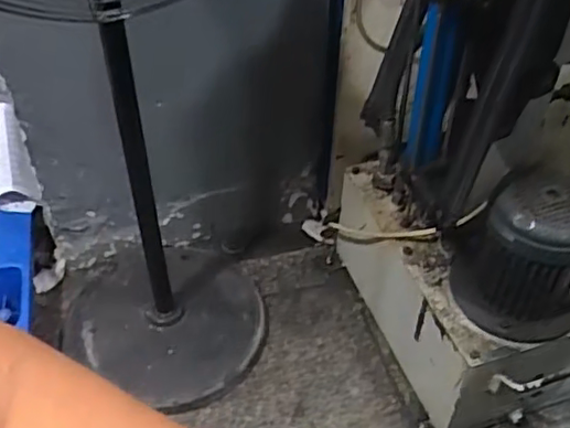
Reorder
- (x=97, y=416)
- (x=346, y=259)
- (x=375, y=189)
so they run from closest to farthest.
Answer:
(x=97, y=416), (x=375, y=189), (x=346, y=259)

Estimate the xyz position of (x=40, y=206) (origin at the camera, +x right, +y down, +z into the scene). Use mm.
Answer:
(-522, -15, 1454)

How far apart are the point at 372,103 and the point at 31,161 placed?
698 mm

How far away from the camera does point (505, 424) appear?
4.102ft

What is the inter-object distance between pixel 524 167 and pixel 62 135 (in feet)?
2.788

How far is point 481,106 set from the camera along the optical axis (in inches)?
37.89

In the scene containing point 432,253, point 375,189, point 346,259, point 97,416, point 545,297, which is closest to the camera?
point 97,416

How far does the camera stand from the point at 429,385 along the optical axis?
1149 mm

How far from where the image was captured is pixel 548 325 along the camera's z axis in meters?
1.087

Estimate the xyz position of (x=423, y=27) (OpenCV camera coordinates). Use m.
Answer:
(0.198, -0.266, 0.973)

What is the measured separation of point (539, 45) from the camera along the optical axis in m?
0.888

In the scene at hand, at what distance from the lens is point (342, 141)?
1375 millimetres

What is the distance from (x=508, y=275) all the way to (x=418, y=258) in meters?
0.203

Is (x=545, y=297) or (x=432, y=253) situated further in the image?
(x=432, y=253)

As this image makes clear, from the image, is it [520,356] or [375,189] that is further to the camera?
[375,189]

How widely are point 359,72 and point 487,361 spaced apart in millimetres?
538

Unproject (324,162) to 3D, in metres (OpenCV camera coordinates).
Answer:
(0.088, -0.114, 1.514)

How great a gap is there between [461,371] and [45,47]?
870 millimetres

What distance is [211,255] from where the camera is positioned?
148.7 cm

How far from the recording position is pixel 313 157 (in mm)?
1572

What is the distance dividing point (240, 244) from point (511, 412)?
0.682 meters

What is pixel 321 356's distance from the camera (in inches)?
53.32

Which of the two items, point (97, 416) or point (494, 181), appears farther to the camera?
point (494, 181)
